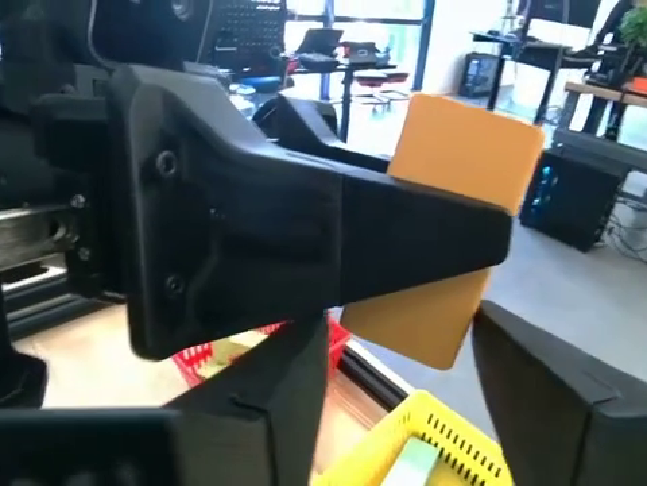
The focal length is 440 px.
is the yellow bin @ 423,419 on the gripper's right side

yes

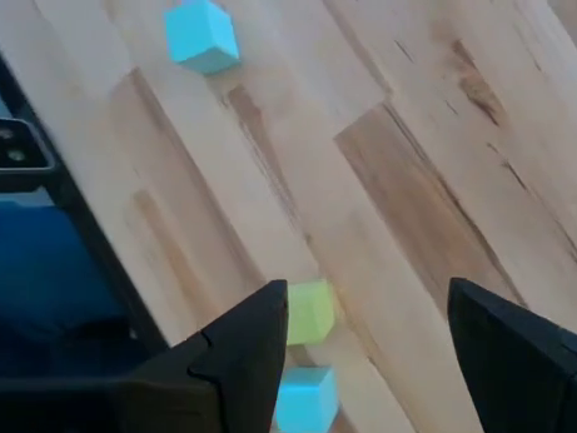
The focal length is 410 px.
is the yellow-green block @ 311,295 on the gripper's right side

no

